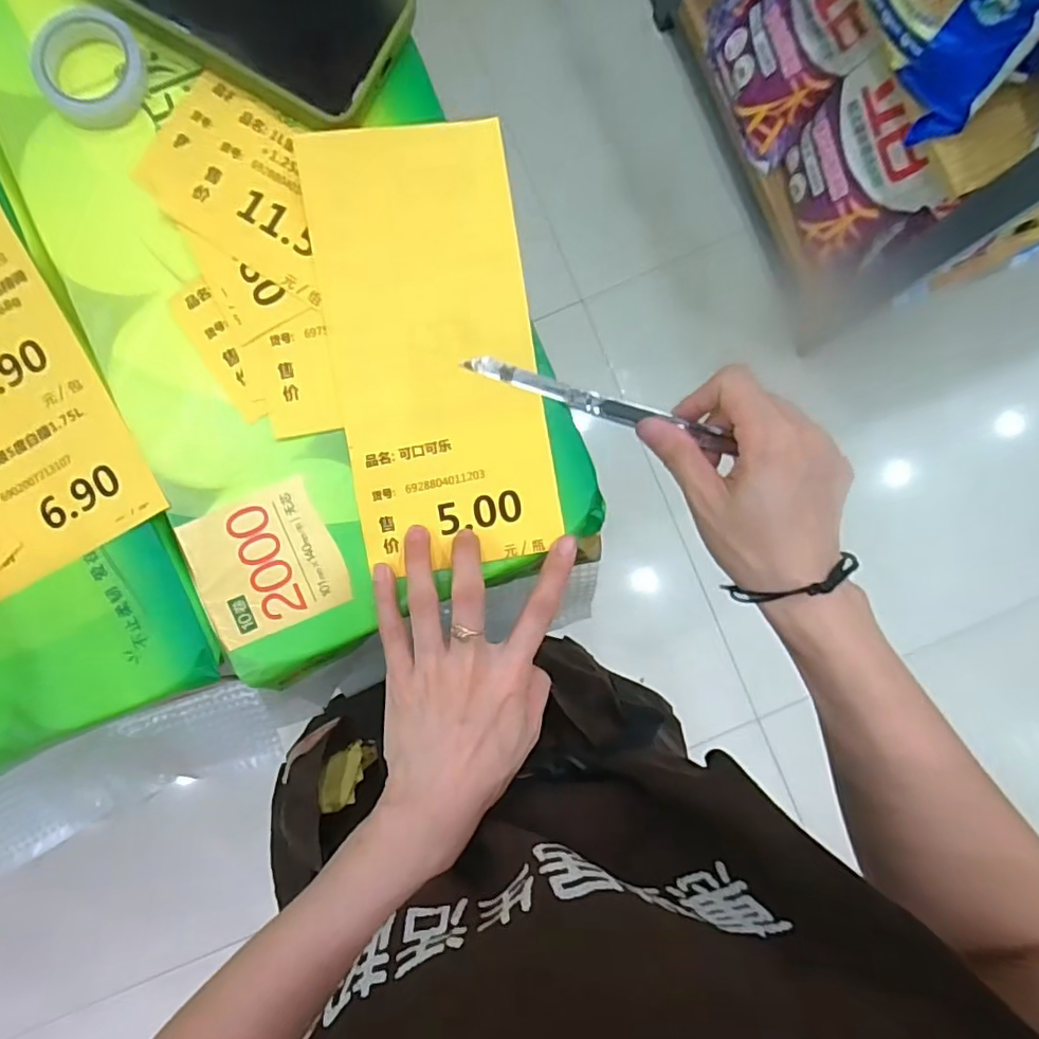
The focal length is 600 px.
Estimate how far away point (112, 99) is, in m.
0.298
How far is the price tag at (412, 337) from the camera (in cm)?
31.2
